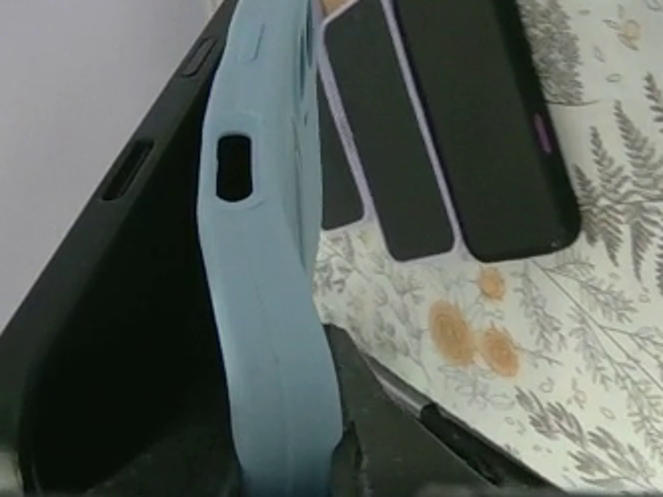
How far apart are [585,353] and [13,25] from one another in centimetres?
49.8

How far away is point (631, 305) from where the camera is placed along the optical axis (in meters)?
0.382

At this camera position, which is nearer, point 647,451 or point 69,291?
point 69,291

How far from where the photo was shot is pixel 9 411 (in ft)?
0.311

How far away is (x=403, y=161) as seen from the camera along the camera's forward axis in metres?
0.479

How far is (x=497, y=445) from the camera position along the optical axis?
0.504 meters

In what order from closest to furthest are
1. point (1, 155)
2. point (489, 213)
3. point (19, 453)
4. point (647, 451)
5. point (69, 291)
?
point (19, 453)
point (69, 291)
point (647, 451)
point (489, 213)
point (1, 155)

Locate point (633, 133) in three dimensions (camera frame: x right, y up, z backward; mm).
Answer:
(123, 47, -357)

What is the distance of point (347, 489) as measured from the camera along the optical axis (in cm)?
8.3

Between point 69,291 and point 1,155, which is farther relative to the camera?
point 1,155

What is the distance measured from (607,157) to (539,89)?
0.045m

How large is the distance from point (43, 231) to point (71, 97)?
0.385ft

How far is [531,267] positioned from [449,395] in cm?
12.6

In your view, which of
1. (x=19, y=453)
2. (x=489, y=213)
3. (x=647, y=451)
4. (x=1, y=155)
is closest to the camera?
(x=19, y=453)

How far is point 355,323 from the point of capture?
0.596 meters

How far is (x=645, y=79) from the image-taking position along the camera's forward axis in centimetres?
34.5

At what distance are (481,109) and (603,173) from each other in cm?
6.8

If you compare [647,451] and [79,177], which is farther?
[79,177]

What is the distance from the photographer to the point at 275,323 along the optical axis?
0.106m

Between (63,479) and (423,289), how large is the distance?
42.5cm

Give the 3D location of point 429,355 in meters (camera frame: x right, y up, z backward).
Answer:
(0.059, -0.065, -0.529)

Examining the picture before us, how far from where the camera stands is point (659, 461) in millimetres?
395

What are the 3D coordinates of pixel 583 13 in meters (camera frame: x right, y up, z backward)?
(0.104, 0.098, -0.361)
